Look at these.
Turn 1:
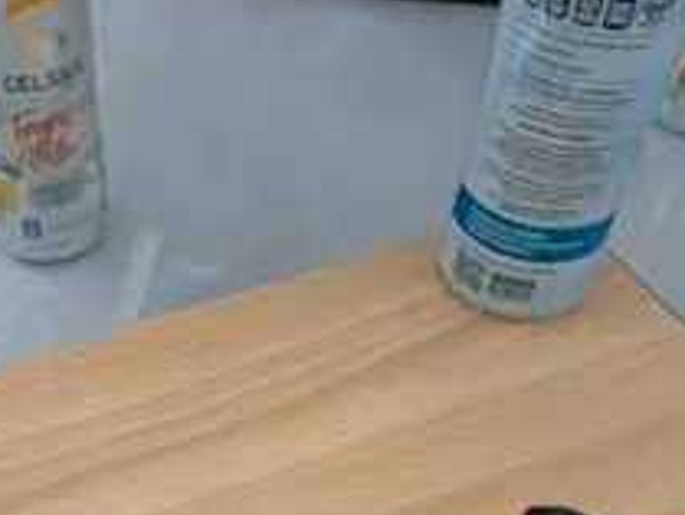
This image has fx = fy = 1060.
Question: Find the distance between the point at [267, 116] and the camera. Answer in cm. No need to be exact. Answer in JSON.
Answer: {"answer_cm": 61}

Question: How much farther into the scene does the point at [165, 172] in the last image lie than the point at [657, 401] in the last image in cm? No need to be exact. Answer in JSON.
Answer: {"answer_cm": 15}

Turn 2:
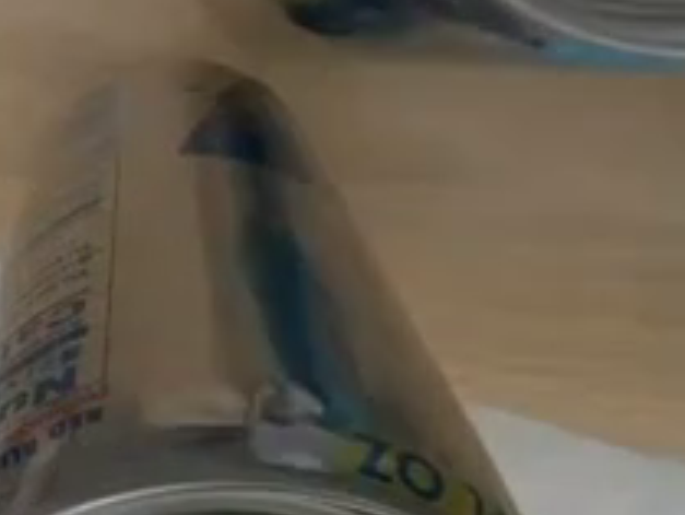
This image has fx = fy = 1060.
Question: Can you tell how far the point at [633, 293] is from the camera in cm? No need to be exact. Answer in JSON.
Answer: {"answer_cm": 23}

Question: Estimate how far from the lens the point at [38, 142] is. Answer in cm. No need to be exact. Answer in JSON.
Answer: {"answer_cm": 20}

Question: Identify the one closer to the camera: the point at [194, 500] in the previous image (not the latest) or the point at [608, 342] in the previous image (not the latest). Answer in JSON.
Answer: {"answer": "point at [194, 500] in the previous image (not the latest)"}

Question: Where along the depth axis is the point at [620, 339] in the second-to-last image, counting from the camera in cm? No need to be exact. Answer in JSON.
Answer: {"answer_cm": 44}

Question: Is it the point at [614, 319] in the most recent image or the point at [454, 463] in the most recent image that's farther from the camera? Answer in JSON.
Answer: {"answer": "point at [614, 319] in the most recent image"}

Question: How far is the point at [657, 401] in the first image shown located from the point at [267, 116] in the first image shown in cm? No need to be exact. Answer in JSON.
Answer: {"answer_cm": 28}

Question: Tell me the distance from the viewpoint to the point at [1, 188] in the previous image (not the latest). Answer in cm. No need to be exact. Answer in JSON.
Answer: {"answer_cm": 47}

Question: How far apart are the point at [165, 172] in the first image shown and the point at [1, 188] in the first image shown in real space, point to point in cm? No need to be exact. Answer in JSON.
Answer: {"answer_cm": 11}

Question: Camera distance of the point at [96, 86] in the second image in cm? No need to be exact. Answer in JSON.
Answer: {"answer_cm": 20}

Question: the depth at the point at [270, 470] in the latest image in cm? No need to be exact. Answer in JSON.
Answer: {"answer_cm": 7}

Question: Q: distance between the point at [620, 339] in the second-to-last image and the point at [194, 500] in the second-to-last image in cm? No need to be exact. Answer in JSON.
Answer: {"answer_cm": 18}

